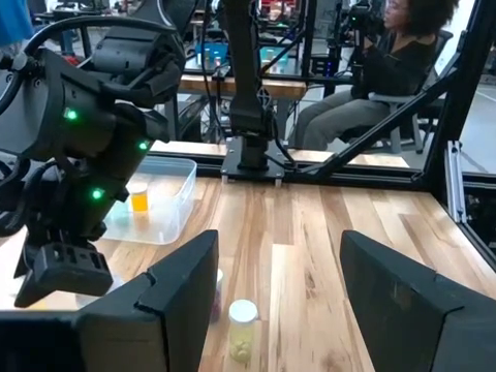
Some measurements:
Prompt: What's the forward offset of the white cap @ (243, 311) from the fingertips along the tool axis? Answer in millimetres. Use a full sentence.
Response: To be level with the white cap @ (243, 311), the gripper must still advance 162 millimetres.

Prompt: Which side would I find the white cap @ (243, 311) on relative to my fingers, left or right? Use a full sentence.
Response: The side of the gripper that the white cap @ (243, 311) is on is the left.

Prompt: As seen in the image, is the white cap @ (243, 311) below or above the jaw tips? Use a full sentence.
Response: In the image, the white cap @ (243, 311) is below the jaw tips.

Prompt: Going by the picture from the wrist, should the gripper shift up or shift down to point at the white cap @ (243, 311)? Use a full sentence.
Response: Seen from the hand camera, aiming at the white cap @ (243, 311) calls for a shift down.

